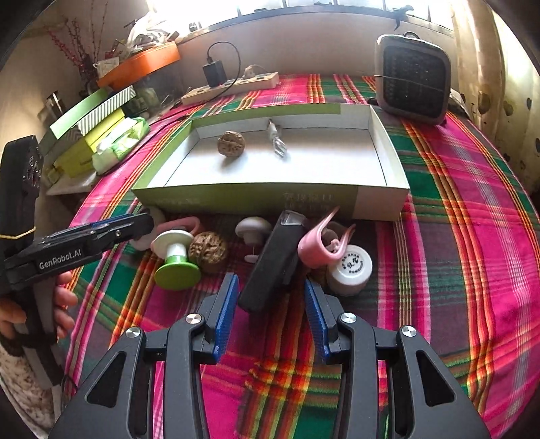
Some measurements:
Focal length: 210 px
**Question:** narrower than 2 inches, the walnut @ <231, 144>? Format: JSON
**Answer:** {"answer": true}

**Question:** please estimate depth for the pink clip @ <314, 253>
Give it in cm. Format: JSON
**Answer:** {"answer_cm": 10.8}

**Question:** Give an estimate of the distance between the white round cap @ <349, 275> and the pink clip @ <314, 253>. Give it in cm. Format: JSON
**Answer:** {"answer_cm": 2.4}

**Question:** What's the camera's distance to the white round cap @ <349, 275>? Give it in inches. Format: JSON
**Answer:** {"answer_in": 4.2}

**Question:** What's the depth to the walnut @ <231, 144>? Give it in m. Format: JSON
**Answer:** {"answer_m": 0.210}

